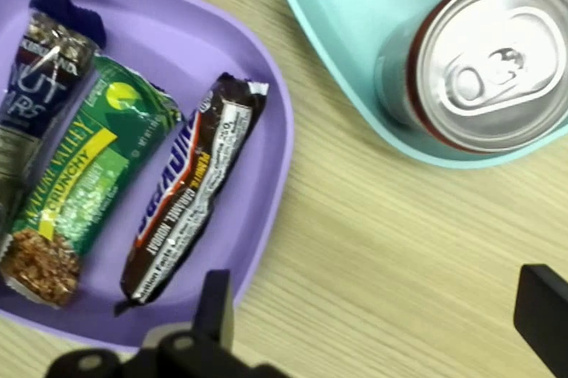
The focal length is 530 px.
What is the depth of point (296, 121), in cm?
27.8
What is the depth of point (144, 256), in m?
0.271
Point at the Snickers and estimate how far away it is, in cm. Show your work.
Pixel: (192, 191)
Opposite edges: (132, 303), (242, 79)
Size in pixels = √((242 - 132)² + (303 - 79)²) = 250 px
Actual size ≈ 12.6 cm
Depth = focal length × actual size / size in pixels = 530 × 12.6 / 250 = 26.7 cm
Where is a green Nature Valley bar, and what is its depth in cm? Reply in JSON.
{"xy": [87, 180], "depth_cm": 26.2}
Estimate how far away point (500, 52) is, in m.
0.168
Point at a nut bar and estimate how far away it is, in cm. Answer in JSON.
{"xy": [2, 147], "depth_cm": 25.8}
